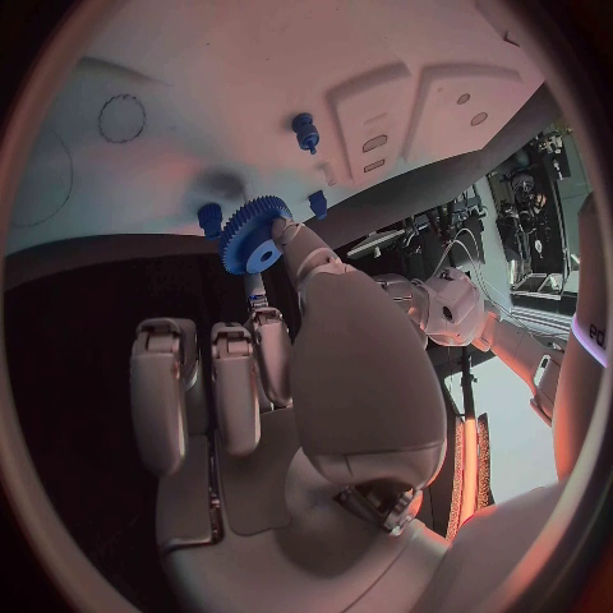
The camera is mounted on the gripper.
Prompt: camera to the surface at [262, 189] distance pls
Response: roughly 14.7 cm

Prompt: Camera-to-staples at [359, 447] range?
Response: I can't find the staples in this picture.

